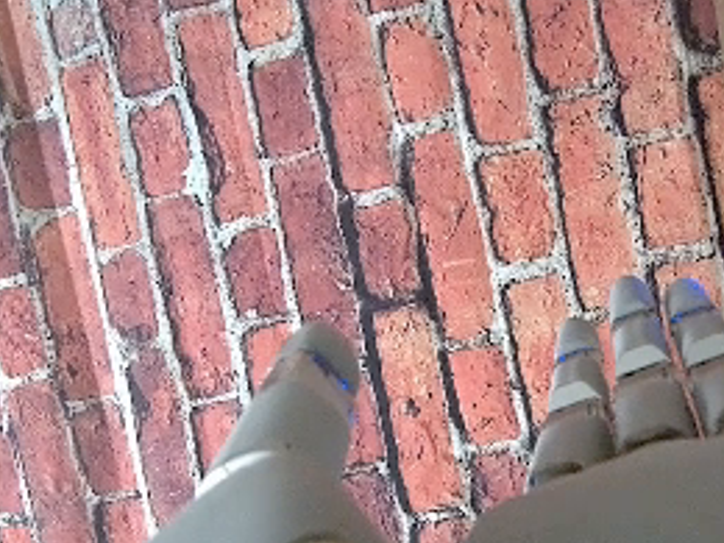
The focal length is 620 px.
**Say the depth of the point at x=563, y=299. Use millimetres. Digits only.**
539

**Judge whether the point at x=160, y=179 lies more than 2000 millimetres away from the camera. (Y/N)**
N

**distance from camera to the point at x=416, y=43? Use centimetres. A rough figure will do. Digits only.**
58

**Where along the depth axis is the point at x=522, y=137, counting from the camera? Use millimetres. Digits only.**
549

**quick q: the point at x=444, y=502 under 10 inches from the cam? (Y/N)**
N

